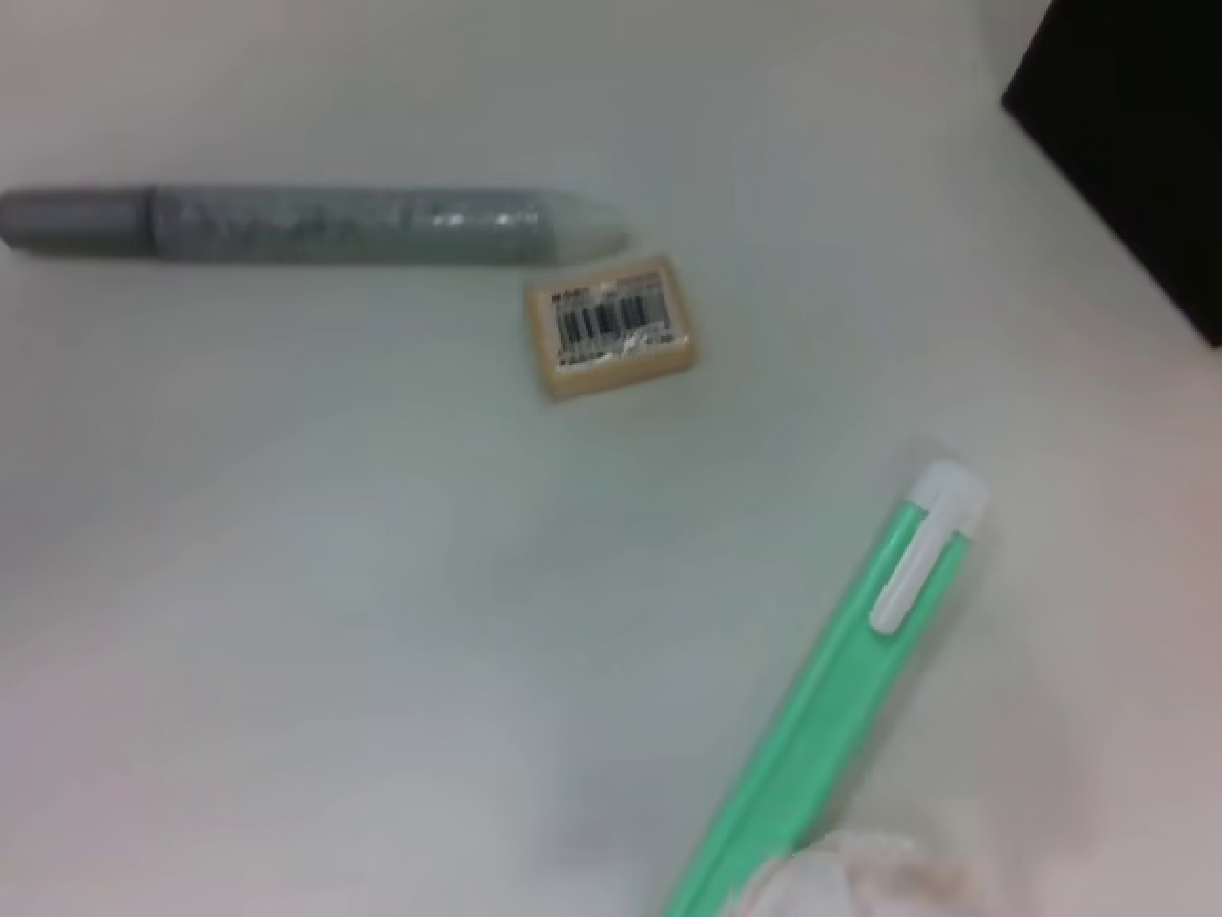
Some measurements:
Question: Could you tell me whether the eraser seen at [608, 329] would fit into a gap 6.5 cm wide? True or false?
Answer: true

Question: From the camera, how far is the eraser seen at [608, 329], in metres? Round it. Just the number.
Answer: 0.23

